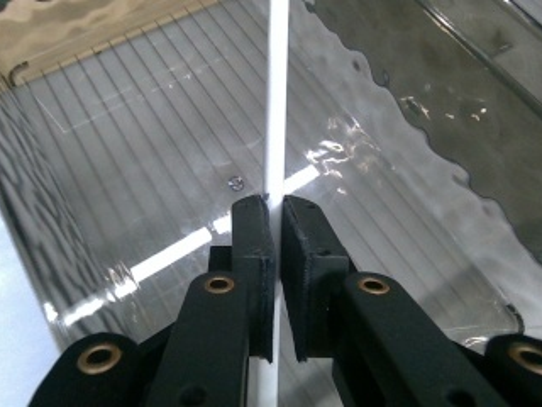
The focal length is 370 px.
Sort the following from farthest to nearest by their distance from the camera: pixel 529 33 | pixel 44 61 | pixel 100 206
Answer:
pixel 44 61 → pixel 100 206 → pixel 529 33

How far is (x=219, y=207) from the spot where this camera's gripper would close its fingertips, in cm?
7.0

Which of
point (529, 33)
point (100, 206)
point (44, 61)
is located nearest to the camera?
point (529, 33)

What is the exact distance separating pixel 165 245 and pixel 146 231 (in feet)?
0.04

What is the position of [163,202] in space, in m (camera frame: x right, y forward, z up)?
(-0.053, 0.177, 0.000)

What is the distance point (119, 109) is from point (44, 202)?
0.262 feet

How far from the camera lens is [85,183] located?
6.95 inches

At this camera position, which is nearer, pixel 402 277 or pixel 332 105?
pixel 402 277

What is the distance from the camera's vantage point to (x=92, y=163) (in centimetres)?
18.1

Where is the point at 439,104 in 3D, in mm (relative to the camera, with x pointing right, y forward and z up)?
(68, 155, 40)

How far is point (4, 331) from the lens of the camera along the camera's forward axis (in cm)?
15.0

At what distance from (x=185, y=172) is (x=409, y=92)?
0.361 ft

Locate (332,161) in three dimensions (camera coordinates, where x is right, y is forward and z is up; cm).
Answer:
(3.1, 19.4, 2.1)

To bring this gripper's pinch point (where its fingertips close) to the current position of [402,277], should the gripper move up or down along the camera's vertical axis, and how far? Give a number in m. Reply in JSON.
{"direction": "down", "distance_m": 0.027}

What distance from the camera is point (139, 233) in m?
0.17

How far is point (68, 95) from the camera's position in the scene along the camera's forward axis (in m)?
0.19

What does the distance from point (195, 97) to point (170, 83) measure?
0.02m

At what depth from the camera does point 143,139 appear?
0.19 meters

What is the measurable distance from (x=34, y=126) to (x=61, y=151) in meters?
0.02

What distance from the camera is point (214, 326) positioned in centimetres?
5.8

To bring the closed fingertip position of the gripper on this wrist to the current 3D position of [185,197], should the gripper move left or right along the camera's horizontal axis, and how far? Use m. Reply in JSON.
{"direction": "left", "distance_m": 0.042}

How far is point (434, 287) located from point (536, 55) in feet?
0.33

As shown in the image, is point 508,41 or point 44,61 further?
point 44,61

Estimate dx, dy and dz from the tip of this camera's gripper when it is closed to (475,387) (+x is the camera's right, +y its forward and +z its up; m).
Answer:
(0.027, -0.064, -0.017)

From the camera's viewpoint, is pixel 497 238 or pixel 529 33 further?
pixel 497 238

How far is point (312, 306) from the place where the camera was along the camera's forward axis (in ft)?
0.25

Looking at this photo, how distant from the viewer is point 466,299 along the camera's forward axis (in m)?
0.18
